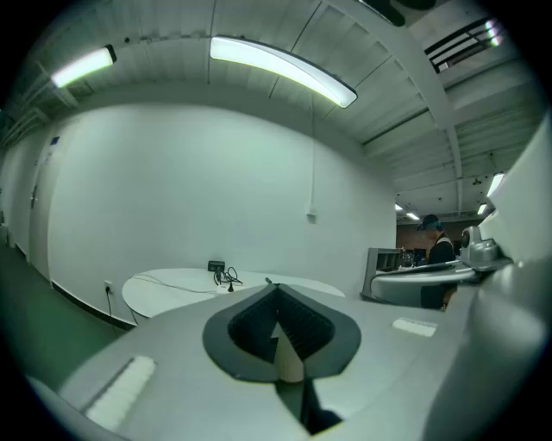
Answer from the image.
**Please report the distance between the lens and the point at [254, 207]. Use centimeters.**
102.4 centimetres

**Work out how far the point at [315, 214] is from the camera's viewpoint. Use centimeters.**
117.7 centimetres

**Which is the more faraway one, the point at [341, 259] or the point at [227, 259]?**
the point at [341, 259]

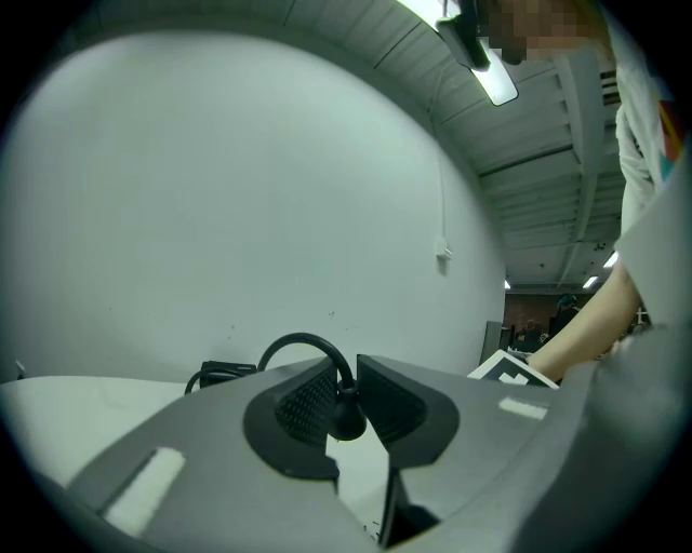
**Please report the distance between the lens and the point at [291, 140]. Use centimeters.**
39.3 centimetres

**Work out how far the point at [306, 216] is from the camera's viewpoint. Use centimeters.**
41.4 centimetres

**Which is the more faraway one, the point at [402, 367] or the point at [223, 201]?**
the point at [223, 201]

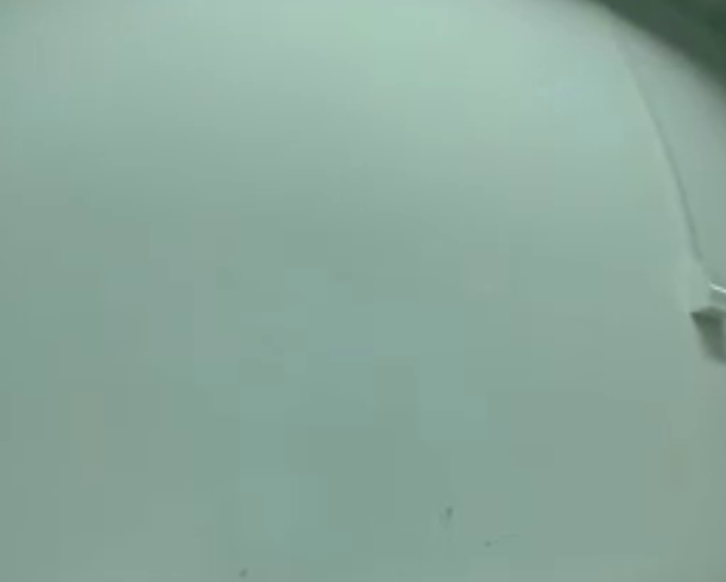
**Please report the distance between the lens and the point at [122, 153]. Use centimeters.**
55.4 centimetres

**Work out how far the point at [215, 490] is from the camera's viewpoint. Use centimeters.**
40.0 centimetres

**Which is the more faraway one, the point at [229, 178] or the point at [249, 529]?**
the point at [229, 178]

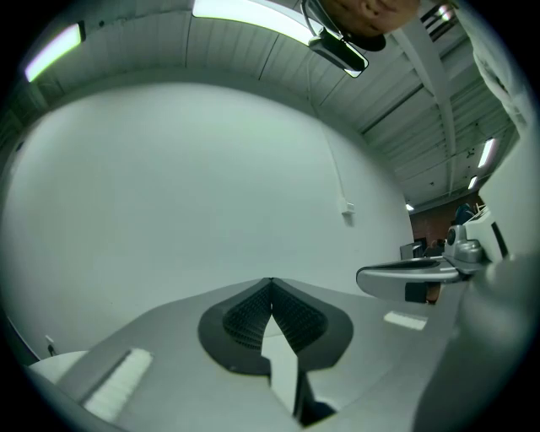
**Please report the distance between the lens and the point at [252, 219]. Use centimeters.**
48.3 centimetres

**Work out how far the point at [361, 214] is from the camera's viewpoint. Use centimeters.**
78.2 centimetres

**Which is the more faraway one, the point at [380, 150] or the point at [202, 144]?**
the point at [380, 150]

